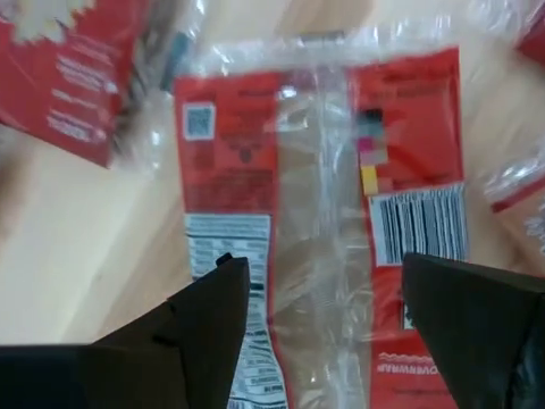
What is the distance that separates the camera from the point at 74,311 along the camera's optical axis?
195 mm

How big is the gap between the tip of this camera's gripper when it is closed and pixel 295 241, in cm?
4.8

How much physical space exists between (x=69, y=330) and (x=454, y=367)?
0.627 feet

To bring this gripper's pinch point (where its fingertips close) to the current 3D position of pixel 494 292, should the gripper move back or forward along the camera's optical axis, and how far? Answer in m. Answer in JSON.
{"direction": "back", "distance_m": 0.039}

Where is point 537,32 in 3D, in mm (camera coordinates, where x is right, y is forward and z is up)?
(105, 139, 68)

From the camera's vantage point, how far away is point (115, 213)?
7.48 inches

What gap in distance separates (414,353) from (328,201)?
70mm

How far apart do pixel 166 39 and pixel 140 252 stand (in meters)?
0.104

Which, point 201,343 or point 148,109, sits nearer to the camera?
point 201,343

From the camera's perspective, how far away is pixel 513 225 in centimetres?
14.1

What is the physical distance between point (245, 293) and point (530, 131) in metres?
0.137

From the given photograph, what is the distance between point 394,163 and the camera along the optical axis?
0.468 feet

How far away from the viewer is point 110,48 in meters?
0.165

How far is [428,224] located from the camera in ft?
0.463

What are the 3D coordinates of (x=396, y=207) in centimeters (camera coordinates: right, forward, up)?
(4.9, 14.3, -0.1)

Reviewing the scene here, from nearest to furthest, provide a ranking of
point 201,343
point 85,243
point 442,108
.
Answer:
point 201,343
point 442,108
point 85,243

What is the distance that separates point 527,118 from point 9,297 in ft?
0.871

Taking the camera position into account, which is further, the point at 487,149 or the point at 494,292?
the point at 487,149

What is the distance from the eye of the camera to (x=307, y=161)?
0.151 metres

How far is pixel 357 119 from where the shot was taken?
0.145 meters

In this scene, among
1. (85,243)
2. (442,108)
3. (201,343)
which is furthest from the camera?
(85,243)

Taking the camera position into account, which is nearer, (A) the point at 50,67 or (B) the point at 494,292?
(B) the point at 494,292

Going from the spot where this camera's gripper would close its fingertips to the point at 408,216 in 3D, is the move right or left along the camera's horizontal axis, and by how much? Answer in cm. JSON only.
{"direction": "right", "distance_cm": 3.8}

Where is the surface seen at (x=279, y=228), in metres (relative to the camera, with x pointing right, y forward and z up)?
(0.003, 0.155, -0.010)

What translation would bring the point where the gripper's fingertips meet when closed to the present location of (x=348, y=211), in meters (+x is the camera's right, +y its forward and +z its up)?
(0.015, 0.040, 0.017)

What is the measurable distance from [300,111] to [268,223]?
4.8 centimetres

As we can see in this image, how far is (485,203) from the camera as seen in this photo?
15.0cm
